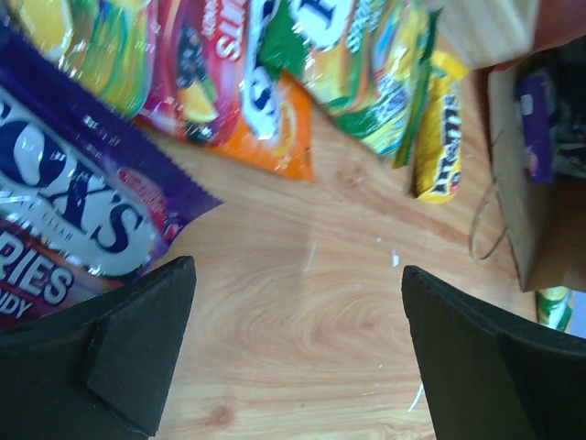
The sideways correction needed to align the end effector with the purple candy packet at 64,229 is 3.0 inches to the left.
